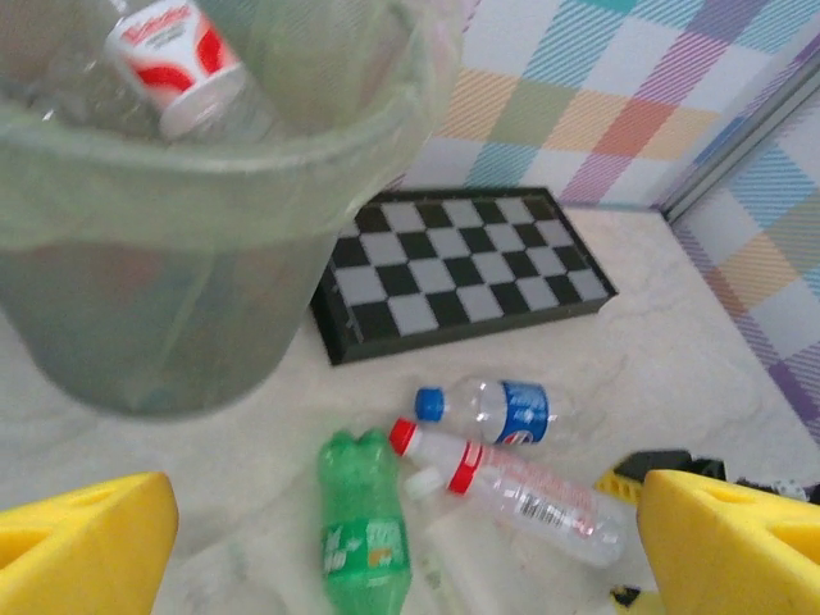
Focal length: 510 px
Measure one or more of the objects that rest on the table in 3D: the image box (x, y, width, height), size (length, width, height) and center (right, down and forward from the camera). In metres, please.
clear bottle blue cap: [415, 388, 30, 34], [0.026, 0.021, 0.039], [0.013, 0.092, 0.448] m

